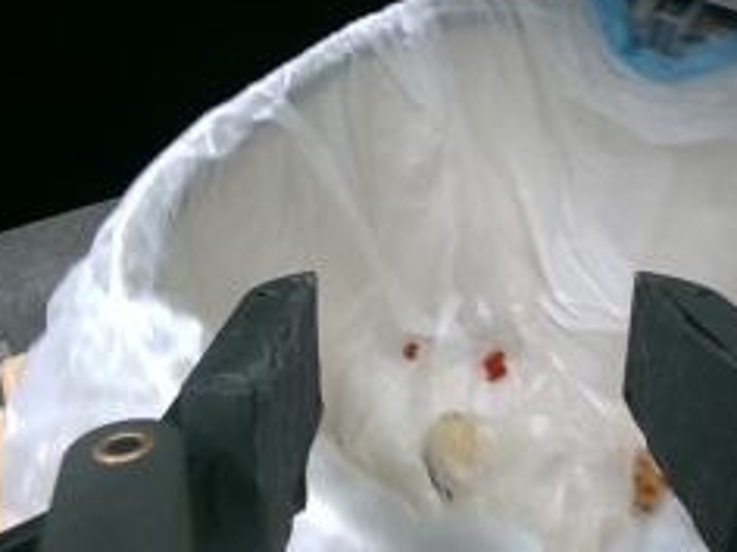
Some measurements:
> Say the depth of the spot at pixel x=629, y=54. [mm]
about 232 millimeters
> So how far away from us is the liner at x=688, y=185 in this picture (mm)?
about 246 millimeters
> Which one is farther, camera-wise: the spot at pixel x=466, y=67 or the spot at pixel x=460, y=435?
the spot at pixel x=460, y=435
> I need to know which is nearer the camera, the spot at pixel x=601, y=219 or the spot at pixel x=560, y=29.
the spot at pixel x=560, y=29
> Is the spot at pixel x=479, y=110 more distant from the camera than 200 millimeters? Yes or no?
yes
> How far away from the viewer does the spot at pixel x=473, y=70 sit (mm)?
about 267 millimeters
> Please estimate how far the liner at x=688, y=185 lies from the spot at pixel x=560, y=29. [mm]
about 75 millimeters
